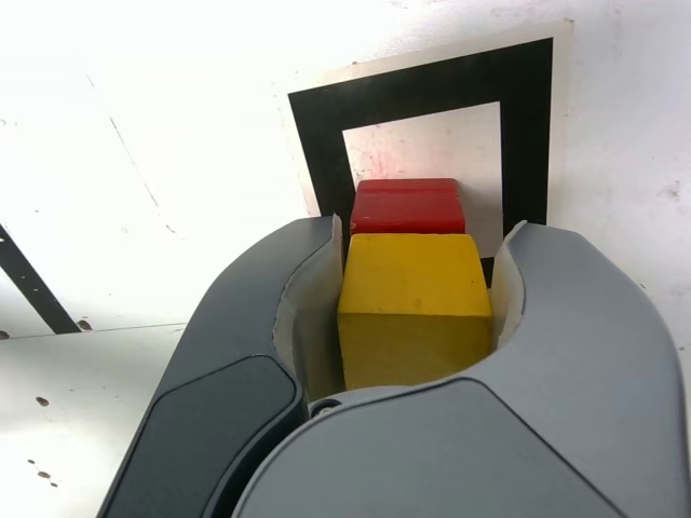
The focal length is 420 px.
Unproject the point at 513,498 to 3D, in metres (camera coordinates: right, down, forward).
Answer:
(0.020, 0.028, 0.048)

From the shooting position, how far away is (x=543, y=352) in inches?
2.58

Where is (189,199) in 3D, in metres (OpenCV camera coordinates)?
(-0.072, -0.028, 0.198)

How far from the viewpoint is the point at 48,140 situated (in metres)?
0.189

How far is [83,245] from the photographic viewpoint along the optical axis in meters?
0.221

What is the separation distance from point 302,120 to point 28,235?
16.5 centimetres

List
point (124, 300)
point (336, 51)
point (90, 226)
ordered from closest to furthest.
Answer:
point (336, 51) → point (90, 226) → point (124, 300)

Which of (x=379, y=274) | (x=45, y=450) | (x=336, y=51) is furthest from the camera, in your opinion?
(x=45, y=450)

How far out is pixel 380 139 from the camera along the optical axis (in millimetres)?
172

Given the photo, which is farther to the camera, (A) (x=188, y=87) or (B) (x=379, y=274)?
(A) (x=188, y=87)

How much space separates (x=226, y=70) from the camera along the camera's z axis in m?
0.164

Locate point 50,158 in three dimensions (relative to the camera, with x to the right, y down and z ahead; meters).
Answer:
(-0.136, -0.047, 0.194)

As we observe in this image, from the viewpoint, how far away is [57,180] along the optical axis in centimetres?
20.1

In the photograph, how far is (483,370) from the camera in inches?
2.50

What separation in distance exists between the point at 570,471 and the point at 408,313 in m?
0.060

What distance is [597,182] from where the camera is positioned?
0.172m

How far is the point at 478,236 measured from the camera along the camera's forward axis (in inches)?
7.56

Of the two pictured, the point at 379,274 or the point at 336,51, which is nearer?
the point at 379,274

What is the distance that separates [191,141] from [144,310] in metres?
0.112

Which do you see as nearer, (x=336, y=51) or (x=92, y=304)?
(x=336, y=51)

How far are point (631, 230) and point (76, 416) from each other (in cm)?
37.4

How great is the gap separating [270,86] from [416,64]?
5.7 centimetres

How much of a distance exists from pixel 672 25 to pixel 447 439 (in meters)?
0.164
